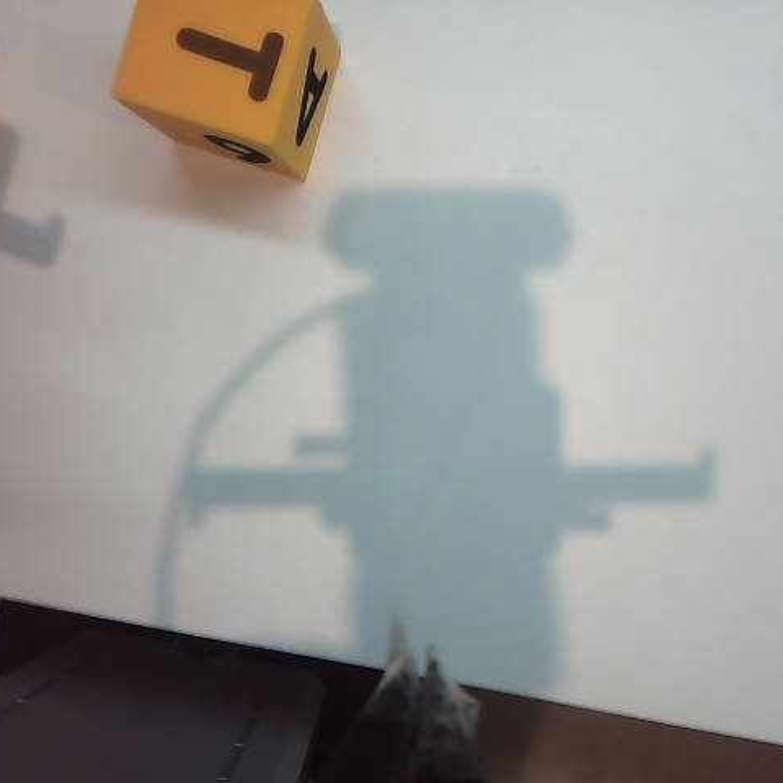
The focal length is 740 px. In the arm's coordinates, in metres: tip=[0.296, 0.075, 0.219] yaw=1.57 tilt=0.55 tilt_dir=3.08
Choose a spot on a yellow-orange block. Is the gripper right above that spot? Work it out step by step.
Yellow-orange block: pixel (229, 77)
Going straight down, the gripper lands at: (454, 483)
Error right in the picture ≈ -0.069 m
Error up in the picture ≈ 0.131 m
Picture right, in the arm's axes = (cos(yaw), sin(yaw)) = (cos(1.57), sin(1.57)) = (0.001, 1.000)
Picture up, in the arm's axes = (-sin(yaw), cos(yaw)) = (-1.000, 0.001)
Move = error right × picture right + error up × picture up = -0.069 × (0.001, 1.000) + 0.131 × (-1.000, 0.001) = (-0.131, -0.069) m
Goal = tip + move = (0.296, 0.075) + (-0.131, -0.069) = (0.165, 0.006) m
Distance to move = √((-0.131)² + (-0.069)²) = 0.148 m
Lined up (within 0.02 m)? 0.148 ≥ 0.02, so no
